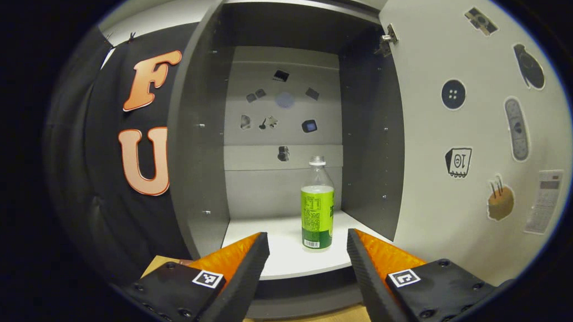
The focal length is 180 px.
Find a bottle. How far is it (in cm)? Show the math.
Position in the image: (317, 190)
Endpoints: (301, 202), (333, 202)
Size in pixels = 333 - 301 = 32 px
Real size ≈ 5.8 cm
Distance = focal length × real size / size in pixels = 180 × 5.8 / 32 = 32.6 cm
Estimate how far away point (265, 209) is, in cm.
49.3
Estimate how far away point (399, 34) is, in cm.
24.2
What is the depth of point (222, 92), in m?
0.41
